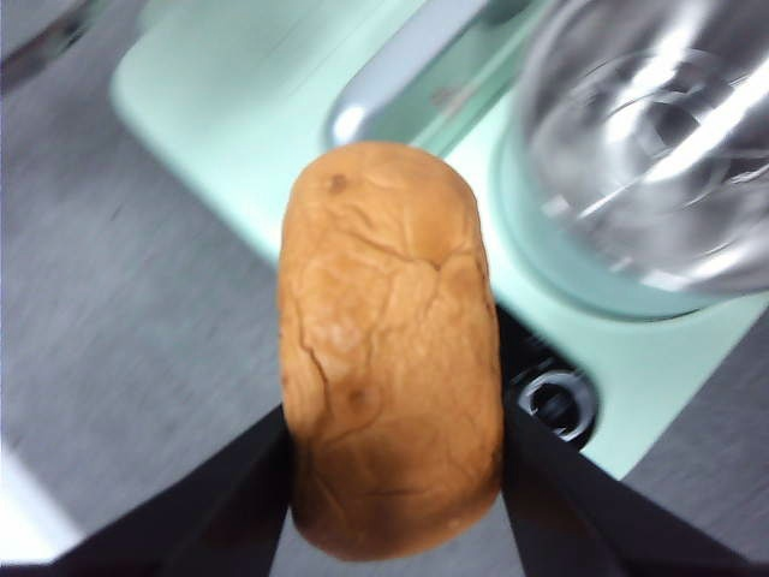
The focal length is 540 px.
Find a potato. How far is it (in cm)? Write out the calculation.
Position in the image: (391, 349)
Opposite edges: (281, 356), (499, 344)
Size in pixels = sqrt((499 - 281)**2 + (356 - 344)**2) = 218 px
True size ~ 4.3 cm
Depth = focal length * true size / size in pixels = 540 * 4.3 / 218 = 10.7 cm
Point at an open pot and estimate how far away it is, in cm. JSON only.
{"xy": [655, 158], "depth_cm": 26.9}
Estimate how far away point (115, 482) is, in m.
0.345
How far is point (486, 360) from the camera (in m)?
0.105
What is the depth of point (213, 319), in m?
0.361
